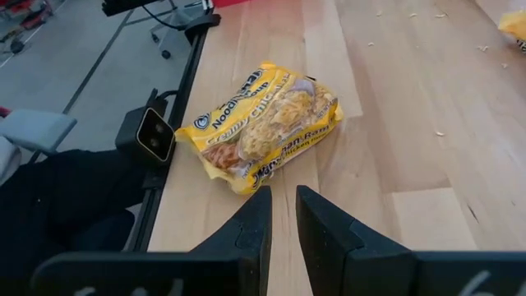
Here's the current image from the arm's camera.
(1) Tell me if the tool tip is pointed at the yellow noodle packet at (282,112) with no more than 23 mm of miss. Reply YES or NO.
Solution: YES.
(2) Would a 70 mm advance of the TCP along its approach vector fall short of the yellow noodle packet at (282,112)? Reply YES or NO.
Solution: YES.
